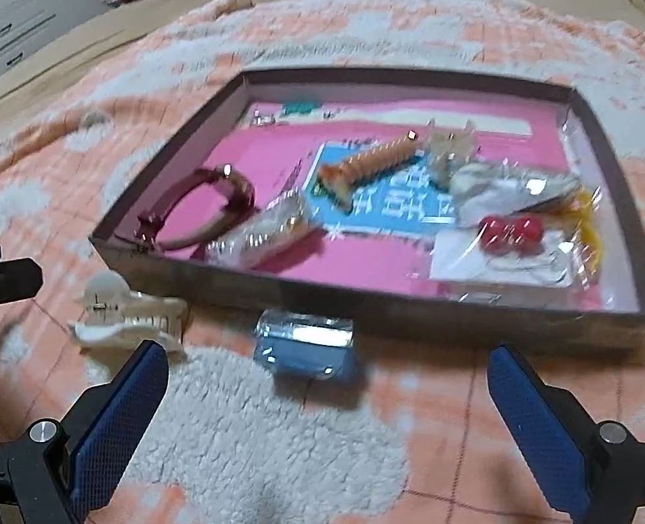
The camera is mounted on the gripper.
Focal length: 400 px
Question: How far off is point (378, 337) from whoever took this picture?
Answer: Roughly 19.3 centimeters

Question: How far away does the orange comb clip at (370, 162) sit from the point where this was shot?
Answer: Roughly 25.7 centimeters

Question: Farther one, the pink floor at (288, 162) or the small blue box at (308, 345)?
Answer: The pink floor

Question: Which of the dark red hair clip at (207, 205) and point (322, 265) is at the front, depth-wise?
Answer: Point (322, 265)

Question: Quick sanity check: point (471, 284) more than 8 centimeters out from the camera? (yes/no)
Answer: Yes

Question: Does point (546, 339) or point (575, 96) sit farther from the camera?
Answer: Point (575, 96)

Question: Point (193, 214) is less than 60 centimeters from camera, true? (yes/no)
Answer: Yes

